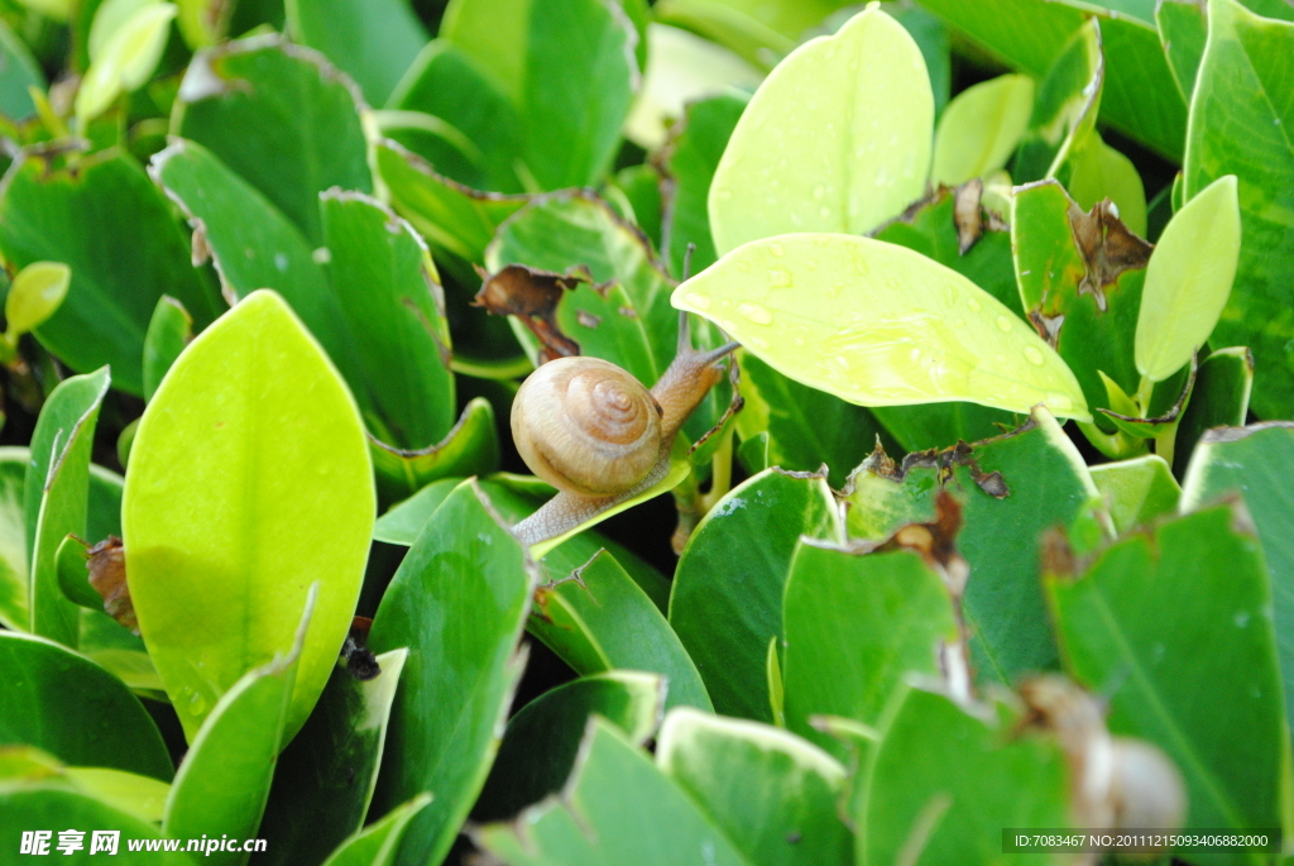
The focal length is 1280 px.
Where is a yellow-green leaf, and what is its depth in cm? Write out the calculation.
Position in the image: (247, 507)
Opposite edges: (192, 737), (266, 290)
Span in pixels = √((266 − 192)² + (737 − 290)²) = 453 px
True span ≈ 4.5 cm
Distance = focal length × true span ÷ span in pixels = 1280 × 4.5 ÷ 453 = 12.7 cm
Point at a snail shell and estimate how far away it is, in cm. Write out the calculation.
Position in the image: (586, 426)
Opposite edges: (517, 393), (659, 458)
Span in pixels = √((659 − 517)² + (458 − 393)²) = 156 px
True span ≈ 1.8 cm
Distance = focal length × true span ÷ span in pixels = 1280 × 1.8 ÷ 156 = 14.8 cm
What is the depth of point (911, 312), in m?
0.13
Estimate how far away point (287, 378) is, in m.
0.12
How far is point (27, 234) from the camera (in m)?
0.18
